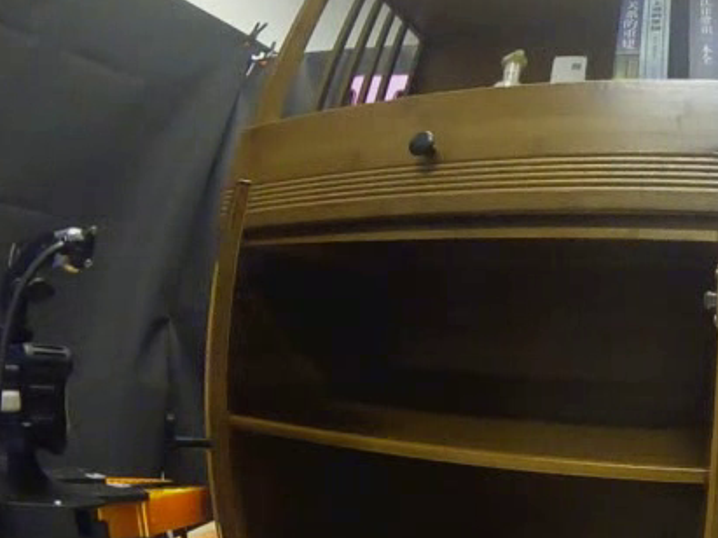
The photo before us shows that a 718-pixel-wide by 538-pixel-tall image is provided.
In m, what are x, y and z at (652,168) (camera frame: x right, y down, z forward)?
(0.238, -0.104, 0.422)

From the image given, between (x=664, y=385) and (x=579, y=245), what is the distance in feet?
1.161

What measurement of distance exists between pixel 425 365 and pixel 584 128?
1.658 ft

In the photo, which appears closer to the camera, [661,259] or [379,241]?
[661,259]

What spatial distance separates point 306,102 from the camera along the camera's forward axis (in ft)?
2.820

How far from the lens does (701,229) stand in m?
0.388

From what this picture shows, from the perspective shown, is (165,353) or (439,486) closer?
(439,486)

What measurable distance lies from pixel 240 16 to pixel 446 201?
150.0 centimetres

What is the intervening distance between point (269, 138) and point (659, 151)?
1.522ft

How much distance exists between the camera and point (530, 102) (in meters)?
0.512

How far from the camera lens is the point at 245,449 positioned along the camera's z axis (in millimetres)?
680

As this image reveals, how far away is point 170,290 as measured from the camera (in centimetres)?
133.6

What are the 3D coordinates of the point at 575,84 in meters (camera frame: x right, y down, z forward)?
(0.189, -0.208, 0.493)

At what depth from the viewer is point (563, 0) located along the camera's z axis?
0.838 metres

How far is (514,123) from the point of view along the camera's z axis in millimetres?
512

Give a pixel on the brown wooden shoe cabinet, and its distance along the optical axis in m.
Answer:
[502,159], 0.506 m

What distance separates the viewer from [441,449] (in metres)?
0.478

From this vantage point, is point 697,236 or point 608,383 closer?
point 697,236
